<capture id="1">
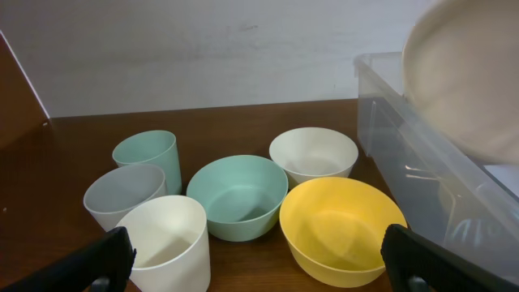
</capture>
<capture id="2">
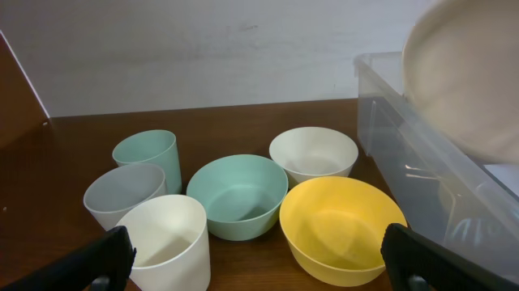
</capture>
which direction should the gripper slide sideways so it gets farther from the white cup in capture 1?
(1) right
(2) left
1
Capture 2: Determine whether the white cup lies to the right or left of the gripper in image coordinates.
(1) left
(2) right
1
